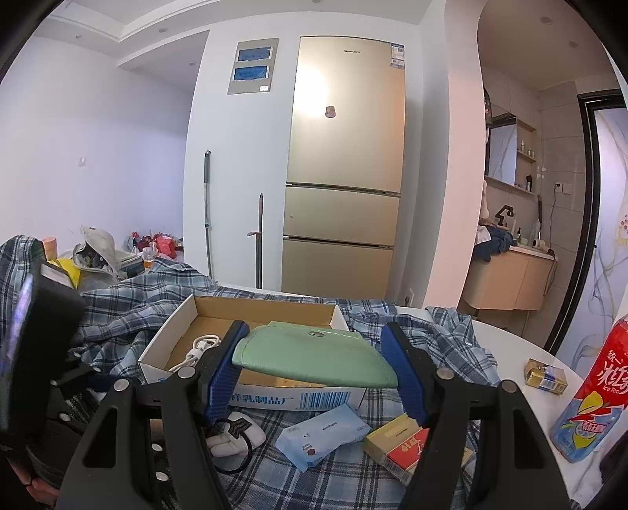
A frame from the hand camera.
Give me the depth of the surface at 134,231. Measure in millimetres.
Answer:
2414
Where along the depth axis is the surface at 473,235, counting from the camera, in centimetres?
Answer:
108.5
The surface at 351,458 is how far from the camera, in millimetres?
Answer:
165
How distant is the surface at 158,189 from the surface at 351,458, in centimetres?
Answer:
352.6
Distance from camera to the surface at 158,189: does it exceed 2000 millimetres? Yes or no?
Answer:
yes
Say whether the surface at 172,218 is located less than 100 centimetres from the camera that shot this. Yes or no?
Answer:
no
